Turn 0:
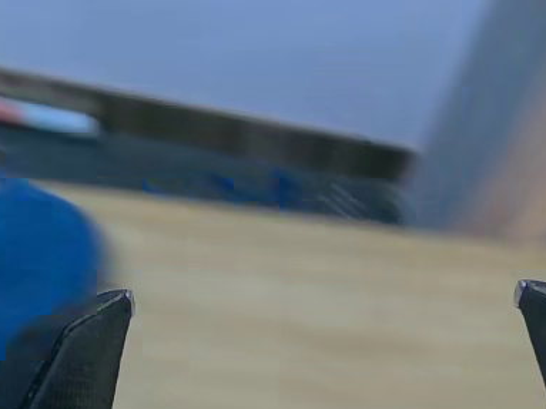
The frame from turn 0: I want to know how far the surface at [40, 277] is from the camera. 213 mm.
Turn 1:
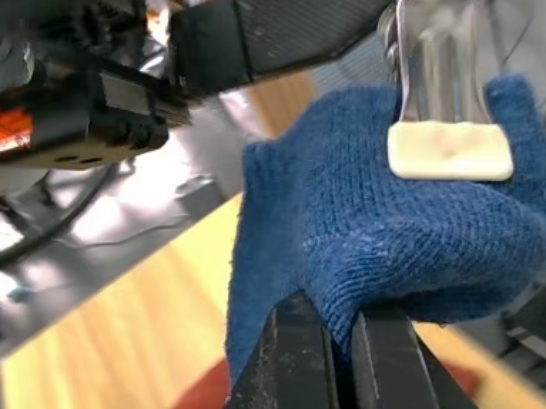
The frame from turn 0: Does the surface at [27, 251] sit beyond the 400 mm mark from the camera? No.
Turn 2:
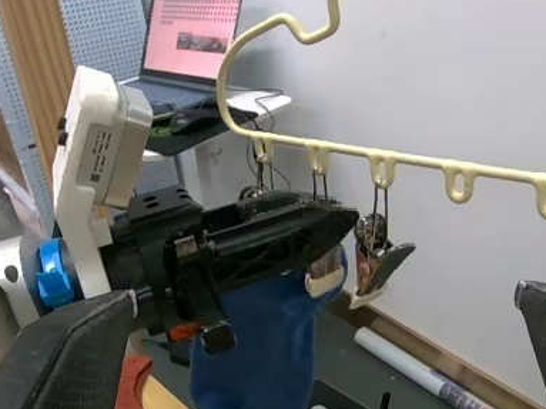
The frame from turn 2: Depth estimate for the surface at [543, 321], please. 97 mm.
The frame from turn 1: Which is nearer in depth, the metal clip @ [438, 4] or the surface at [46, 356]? The metal clip @ [438, 4].
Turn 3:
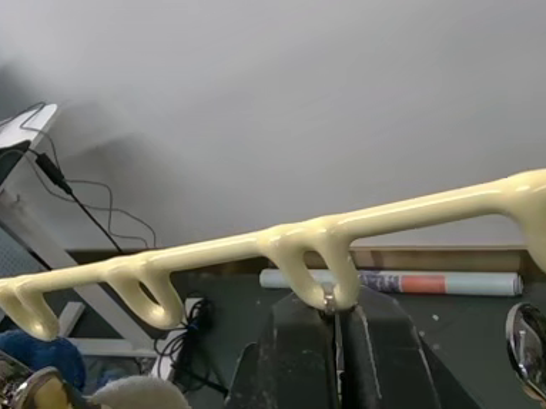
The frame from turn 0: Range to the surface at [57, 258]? 218 mm.
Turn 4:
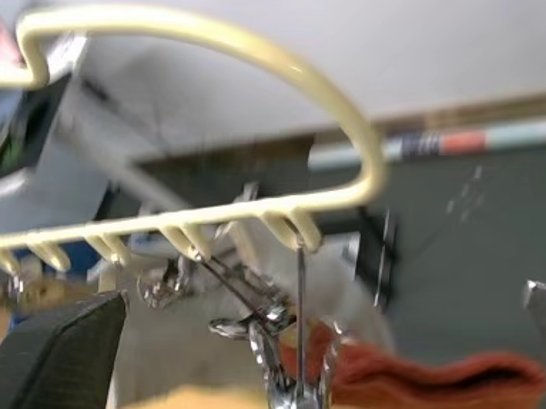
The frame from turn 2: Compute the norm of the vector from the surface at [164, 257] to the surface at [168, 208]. 22 mm.
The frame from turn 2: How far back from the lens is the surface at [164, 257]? 232 mm.
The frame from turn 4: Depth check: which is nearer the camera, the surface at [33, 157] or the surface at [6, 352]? The surface at [6, 352].
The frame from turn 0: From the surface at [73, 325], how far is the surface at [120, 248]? 148 mm.
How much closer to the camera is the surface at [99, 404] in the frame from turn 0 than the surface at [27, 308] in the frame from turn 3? 28 mm.
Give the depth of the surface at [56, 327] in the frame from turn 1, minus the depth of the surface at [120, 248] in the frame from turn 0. 301 mm.
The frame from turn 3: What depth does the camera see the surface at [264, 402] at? 65 mm.
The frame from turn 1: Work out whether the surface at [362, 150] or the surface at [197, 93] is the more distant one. The surface at [197, 93].
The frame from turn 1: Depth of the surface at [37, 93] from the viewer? 120 mm.
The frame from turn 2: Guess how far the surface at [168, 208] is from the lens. 242 mm.
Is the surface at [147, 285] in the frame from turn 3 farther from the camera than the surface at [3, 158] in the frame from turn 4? No.
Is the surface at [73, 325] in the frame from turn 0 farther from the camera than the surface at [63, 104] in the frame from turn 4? No.
